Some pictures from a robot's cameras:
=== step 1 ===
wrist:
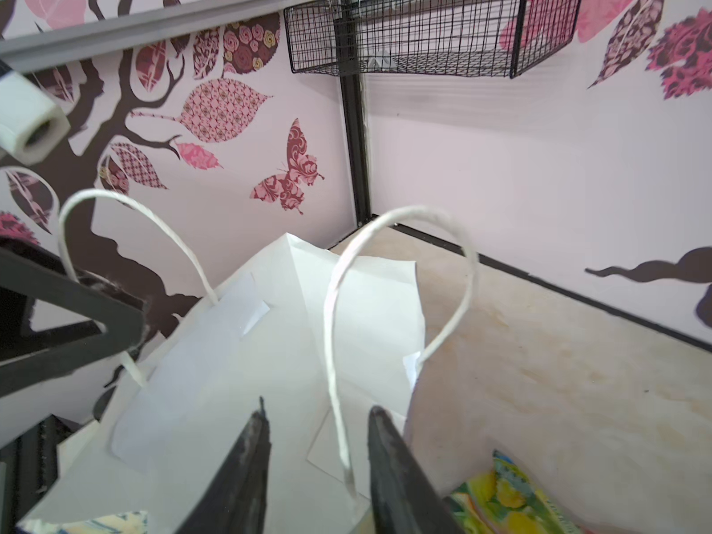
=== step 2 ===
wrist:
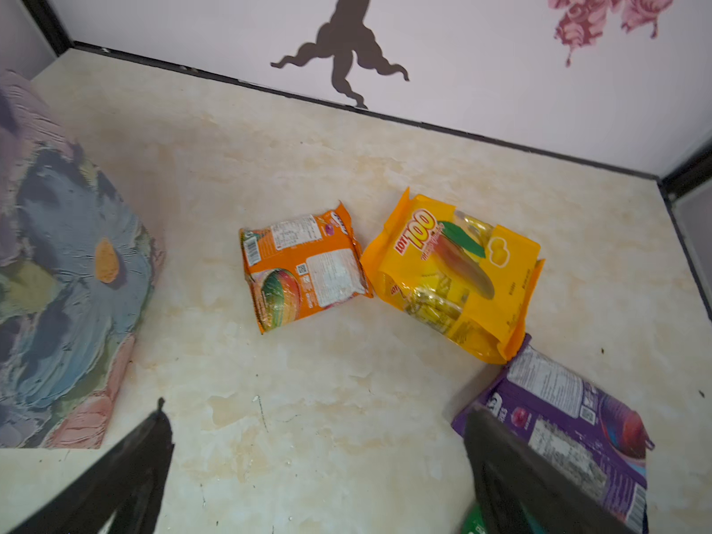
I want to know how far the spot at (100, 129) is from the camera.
43.4 cm
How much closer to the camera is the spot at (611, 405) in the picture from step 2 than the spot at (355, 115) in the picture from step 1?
31.1 cm
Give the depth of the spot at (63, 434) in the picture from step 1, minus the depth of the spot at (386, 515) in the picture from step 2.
14.4 cm
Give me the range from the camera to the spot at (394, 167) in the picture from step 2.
49.2 cm
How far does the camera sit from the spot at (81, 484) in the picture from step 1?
14.0 cm
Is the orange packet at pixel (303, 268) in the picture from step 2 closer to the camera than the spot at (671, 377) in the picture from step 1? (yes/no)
yes
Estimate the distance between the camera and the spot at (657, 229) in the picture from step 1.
45.7 cm
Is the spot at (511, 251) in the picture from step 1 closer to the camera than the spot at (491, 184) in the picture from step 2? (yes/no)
no
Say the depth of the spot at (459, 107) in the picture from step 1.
53.7 cm
